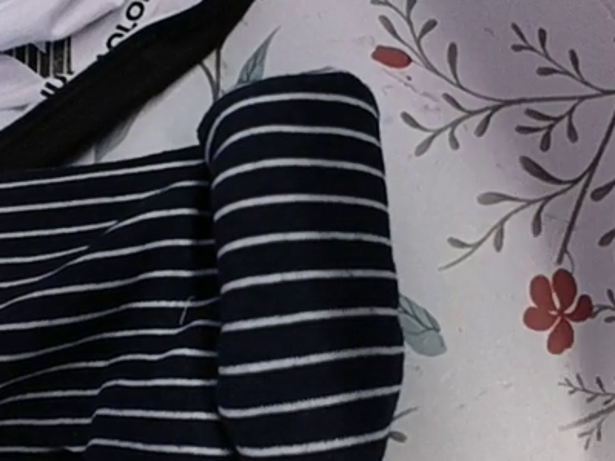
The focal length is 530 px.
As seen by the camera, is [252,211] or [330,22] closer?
[252,211]

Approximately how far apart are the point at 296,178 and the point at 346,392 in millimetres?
33

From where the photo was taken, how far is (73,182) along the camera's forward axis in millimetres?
112

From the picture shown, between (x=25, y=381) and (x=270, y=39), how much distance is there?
0.110 metres

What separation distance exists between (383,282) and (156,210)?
0.164 ft

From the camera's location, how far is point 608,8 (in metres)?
0.140

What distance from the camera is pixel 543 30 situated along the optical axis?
0.454ft

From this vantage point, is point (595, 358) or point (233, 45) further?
point (233, 45)

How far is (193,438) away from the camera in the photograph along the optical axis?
0.084 meters

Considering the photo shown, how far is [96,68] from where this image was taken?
0.126 m

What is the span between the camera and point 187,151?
0.114 metres

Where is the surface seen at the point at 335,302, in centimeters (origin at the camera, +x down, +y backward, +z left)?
(1.1, -7.8, -0.4)

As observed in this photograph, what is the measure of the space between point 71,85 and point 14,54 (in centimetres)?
2.3

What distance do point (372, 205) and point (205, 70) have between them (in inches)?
3.16

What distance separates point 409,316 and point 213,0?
0.317ft

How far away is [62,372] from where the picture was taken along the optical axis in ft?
0.330

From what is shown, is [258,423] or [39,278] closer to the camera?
[258,423]

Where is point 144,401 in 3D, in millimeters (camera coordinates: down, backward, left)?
(31, -90, 30)

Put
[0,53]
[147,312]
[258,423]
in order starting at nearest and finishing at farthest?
[258,423] → [147,312] → [0,53]

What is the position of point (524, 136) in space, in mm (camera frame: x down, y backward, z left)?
(-24, -128, -57)

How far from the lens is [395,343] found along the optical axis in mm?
82

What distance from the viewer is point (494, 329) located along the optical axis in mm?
113

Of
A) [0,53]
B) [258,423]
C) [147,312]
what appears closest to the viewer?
[258,423]
